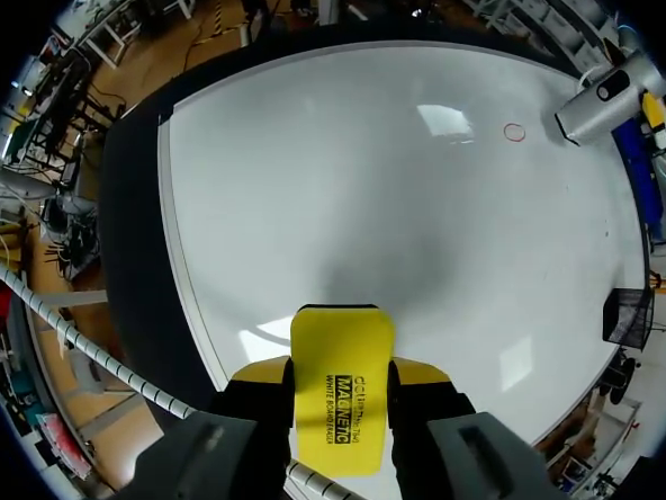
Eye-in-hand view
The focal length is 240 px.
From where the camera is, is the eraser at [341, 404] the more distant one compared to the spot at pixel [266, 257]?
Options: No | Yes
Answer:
No
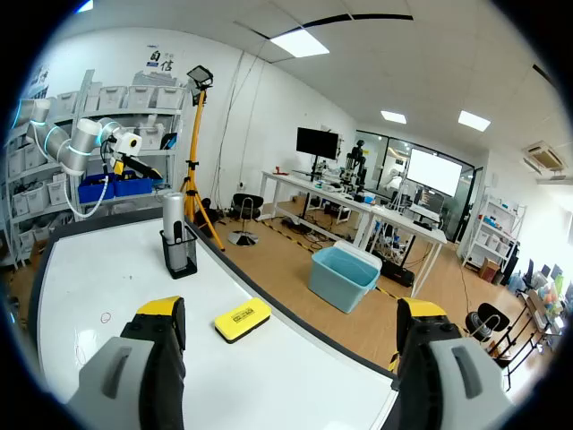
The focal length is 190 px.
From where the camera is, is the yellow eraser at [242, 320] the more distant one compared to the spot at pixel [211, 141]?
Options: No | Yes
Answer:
No
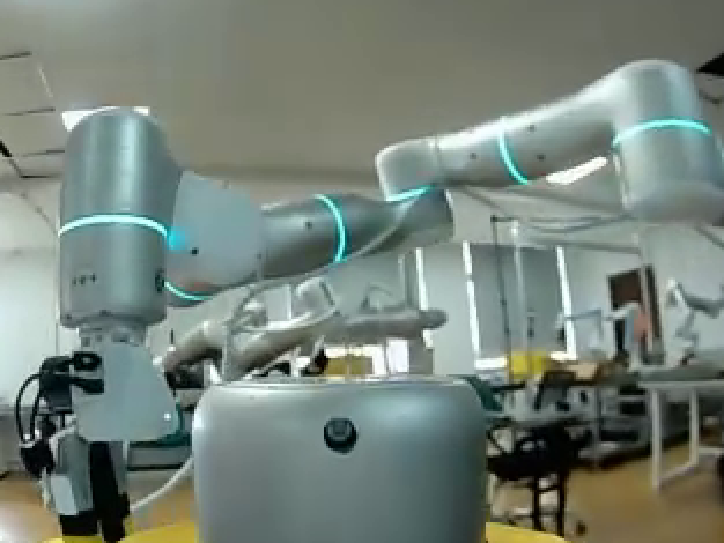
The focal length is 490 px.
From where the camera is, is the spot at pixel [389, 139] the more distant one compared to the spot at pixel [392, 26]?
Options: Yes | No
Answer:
Yes
